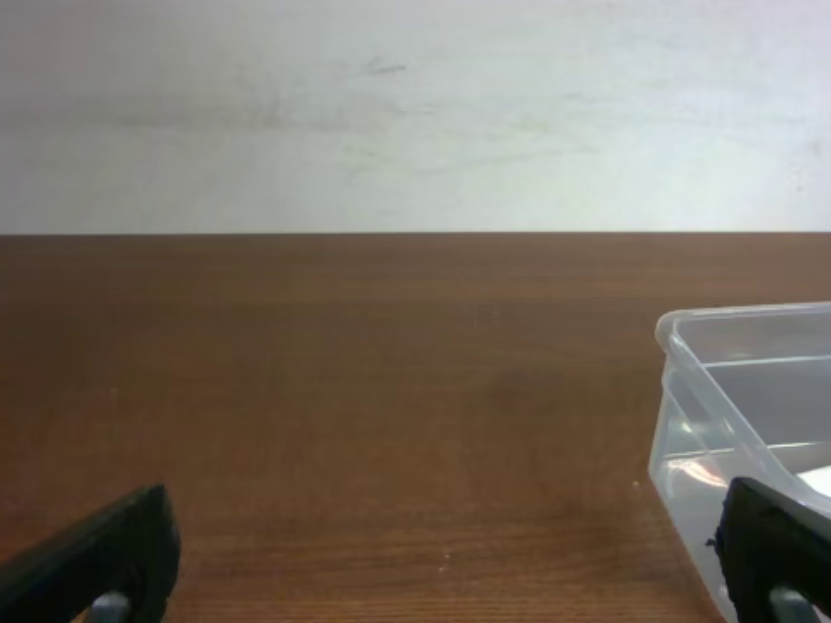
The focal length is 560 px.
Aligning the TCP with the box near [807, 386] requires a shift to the right.
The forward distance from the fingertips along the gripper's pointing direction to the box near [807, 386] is 9 in.
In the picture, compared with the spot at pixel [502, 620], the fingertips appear higher.
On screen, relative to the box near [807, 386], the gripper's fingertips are lower.
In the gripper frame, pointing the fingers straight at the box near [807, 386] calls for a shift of 9 in right and 5 in down.
